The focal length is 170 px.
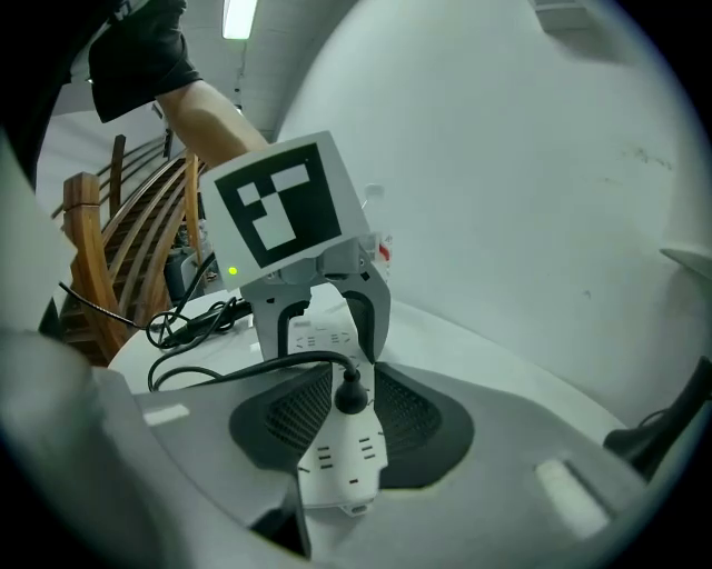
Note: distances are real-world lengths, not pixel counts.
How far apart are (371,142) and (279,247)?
1.552 ft

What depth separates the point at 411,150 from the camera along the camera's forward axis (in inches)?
11.58

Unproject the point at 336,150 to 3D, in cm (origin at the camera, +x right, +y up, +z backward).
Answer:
(-1.2, 8.2, -8.9)

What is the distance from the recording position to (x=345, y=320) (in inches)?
9.46

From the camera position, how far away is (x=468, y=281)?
25.2cm

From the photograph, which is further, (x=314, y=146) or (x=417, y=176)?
(x=417, y=176)

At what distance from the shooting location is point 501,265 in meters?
0.20

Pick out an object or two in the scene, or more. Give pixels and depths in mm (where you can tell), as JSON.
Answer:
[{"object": "wooden railing", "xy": [121, 257]}, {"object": "plug", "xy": [349, 395], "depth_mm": 107}]

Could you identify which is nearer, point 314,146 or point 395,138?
point 314,146

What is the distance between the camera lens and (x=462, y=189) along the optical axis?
9.11 inches

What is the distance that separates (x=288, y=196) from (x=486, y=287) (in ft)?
0.95

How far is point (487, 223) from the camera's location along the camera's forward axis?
0.21 metres

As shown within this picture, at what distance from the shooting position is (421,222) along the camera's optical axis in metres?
0.32

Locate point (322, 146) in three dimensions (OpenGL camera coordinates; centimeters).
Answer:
(-2.0, 8.2, -8.4)

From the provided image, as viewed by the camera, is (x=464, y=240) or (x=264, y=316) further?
(x=464, y=240)

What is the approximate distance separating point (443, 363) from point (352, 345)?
0.12 meters

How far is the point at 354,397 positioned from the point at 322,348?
0.09 m

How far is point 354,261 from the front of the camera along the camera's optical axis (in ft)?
0.40
